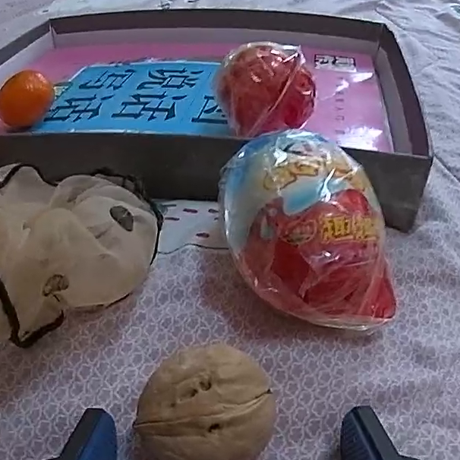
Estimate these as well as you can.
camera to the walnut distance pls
About 102 millimeters.
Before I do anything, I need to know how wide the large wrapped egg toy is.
About 48 millimeters.
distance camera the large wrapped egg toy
About 126 millimeters.
